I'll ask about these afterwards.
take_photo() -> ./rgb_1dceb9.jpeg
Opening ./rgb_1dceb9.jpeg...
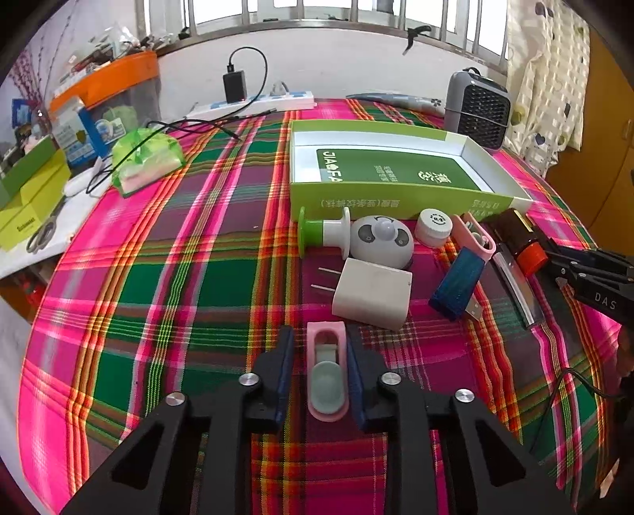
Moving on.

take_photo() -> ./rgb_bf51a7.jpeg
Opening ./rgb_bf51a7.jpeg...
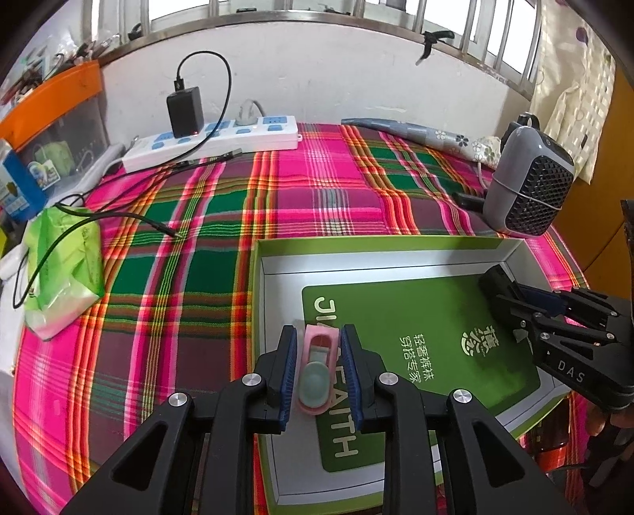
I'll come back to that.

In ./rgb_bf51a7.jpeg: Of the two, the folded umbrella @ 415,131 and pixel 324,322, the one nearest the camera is pixel 324,322.
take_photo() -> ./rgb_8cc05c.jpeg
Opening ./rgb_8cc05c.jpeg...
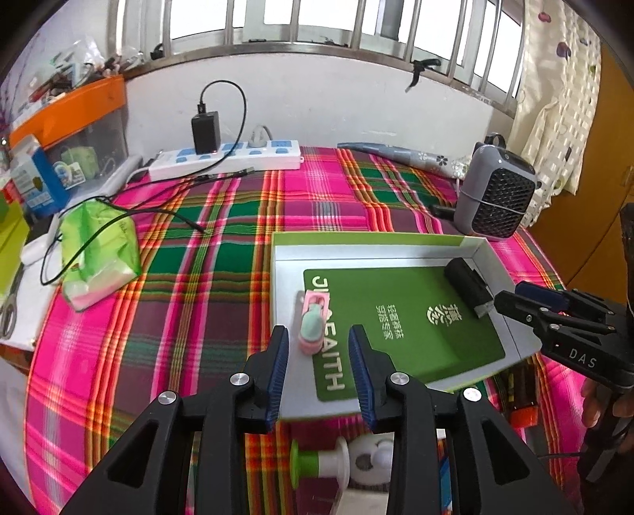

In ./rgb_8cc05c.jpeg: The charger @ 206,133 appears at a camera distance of 0.303 metres.
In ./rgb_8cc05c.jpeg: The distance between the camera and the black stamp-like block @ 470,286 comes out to 0.204 metres.
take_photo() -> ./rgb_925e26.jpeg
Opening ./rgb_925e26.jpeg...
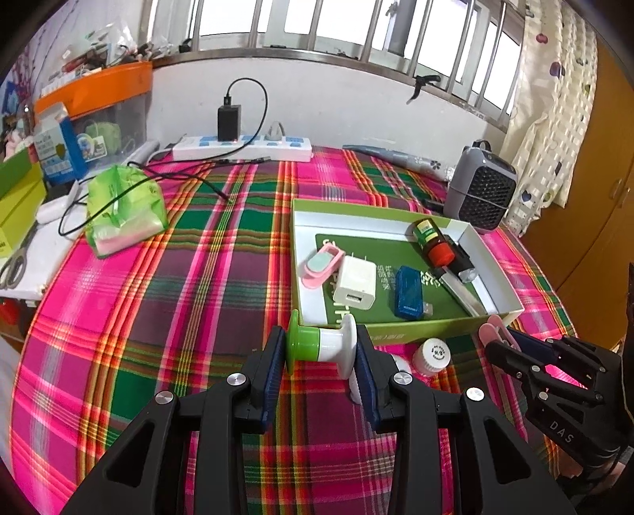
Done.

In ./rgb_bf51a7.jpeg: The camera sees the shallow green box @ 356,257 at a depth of 0.163 metres.
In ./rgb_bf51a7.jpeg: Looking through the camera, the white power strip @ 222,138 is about 0.256 metres away.
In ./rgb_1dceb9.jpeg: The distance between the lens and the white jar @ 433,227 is 0.157 metres.
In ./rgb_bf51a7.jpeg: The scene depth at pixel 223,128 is 0.272 metres.
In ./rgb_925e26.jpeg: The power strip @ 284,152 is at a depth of 0.383 metres.
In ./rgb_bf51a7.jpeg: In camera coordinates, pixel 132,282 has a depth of 0.154 metres.
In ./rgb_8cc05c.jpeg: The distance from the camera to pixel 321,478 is 0.111 metres.
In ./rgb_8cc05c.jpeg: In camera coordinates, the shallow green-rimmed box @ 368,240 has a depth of 0.218 metres.
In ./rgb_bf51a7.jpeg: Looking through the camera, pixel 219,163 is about 0.257 metres away.
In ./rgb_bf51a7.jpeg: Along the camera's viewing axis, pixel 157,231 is 0.186 metres out.
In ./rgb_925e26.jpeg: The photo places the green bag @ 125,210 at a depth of 0.185 metres.
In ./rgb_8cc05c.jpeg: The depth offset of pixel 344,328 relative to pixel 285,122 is -0.294 metres.
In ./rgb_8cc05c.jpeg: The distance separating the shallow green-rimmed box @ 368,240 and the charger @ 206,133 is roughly 0.294 metres.
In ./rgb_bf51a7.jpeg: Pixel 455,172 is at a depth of 0.301 metres.
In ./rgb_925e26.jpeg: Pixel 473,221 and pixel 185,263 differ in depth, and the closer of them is pixel 185,263.
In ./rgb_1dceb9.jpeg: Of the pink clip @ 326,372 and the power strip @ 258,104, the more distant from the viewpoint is the power strip.
